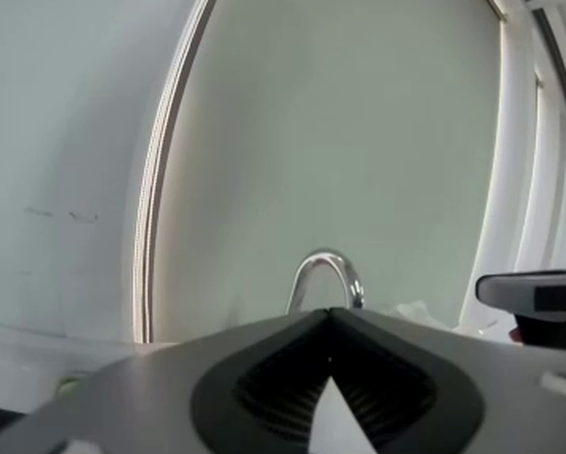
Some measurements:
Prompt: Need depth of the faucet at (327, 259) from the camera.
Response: 0.304 m

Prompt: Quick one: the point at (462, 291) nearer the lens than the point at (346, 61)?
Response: no

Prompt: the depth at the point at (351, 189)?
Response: 0.612 m

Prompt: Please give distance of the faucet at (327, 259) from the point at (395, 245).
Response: 0.535 m

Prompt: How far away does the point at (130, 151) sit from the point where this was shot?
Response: 0.291 m

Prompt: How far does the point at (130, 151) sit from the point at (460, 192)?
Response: 1.137 m

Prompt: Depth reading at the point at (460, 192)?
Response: 0.865 m

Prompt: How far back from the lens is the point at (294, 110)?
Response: 0.503 m

